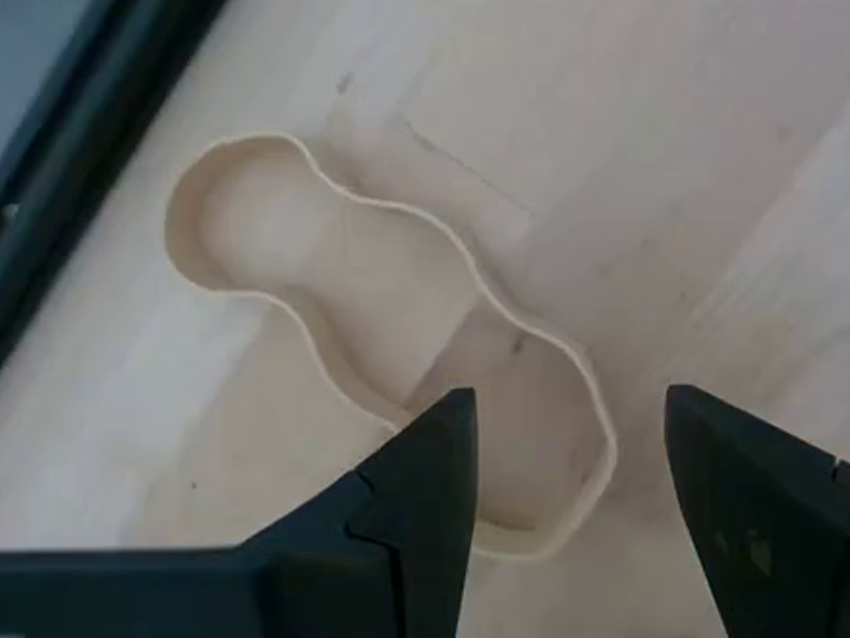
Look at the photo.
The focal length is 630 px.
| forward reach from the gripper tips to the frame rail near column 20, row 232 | 2.7 inches. |
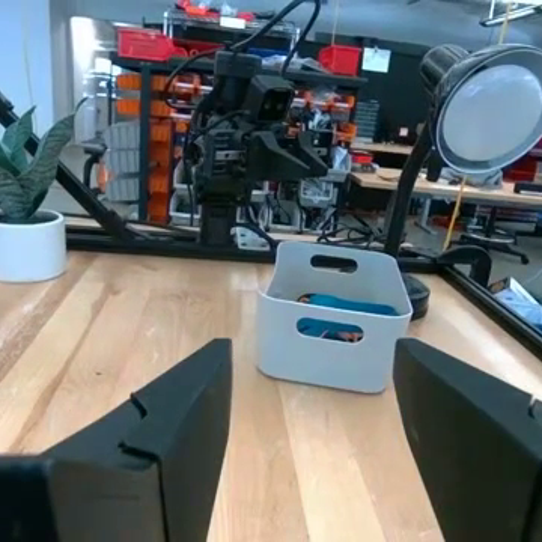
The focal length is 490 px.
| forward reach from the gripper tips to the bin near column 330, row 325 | 11.5 inches. |
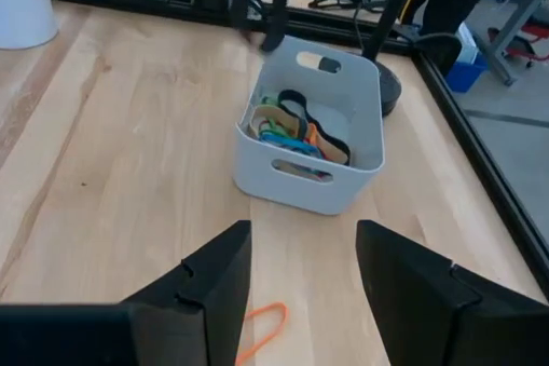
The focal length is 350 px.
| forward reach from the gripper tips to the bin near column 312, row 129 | 12.1 inches. |
